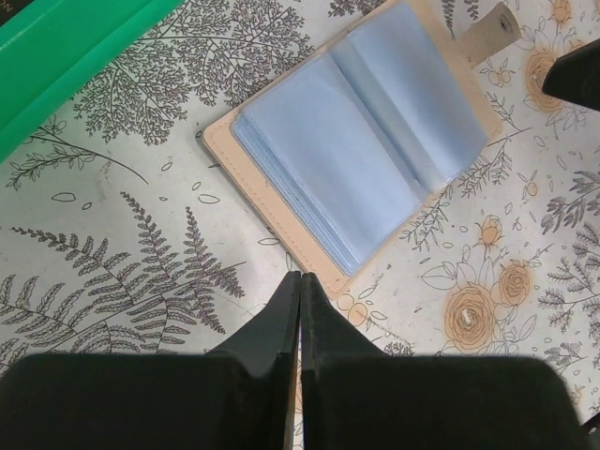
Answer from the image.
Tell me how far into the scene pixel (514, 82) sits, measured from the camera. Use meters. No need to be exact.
0.26 m
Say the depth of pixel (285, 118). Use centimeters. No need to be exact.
19 cm
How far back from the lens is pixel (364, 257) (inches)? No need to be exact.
8 in
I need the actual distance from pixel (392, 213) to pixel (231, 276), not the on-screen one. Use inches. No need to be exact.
4 in
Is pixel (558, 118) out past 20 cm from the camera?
yep
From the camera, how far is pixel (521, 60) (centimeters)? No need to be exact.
27 cm
